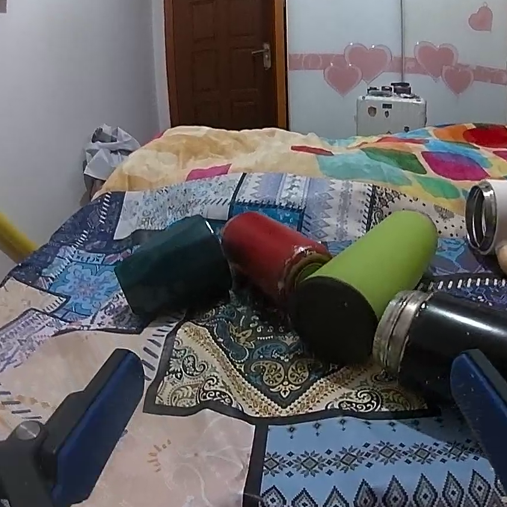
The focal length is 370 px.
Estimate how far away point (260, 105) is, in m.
2.646
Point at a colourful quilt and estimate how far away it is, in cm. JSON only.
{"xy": [417, 154], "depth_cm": 84.6}
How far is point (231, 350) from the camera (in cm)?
25.5
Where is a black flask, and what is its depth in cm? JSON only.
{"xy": [489, 340], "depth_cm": 16.4}
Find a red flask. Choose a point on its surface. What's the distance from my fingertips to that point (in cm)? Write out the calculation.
Where the fingertips would meet: at (297, 343), depth ≈ 13.1 cm
Red flask: at (272, 255), depth ≈ 28.8 cm
Forward = object depth − fingertip depth = 28.8 − 13.1 = 15.7 cm
Right of the fingertips ≈ -1.9 cm
Down from the fingertips ≈ -2.8 cm
Straight-line distance = √(forward² + right² + down²) = √(15.7² + (-1.9)² + (-2.8)²) = 16.1 cm
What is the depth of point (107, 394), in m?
0.083
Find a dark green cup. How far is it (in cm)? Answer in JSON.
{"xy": [176, 272], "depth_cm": 28.4}
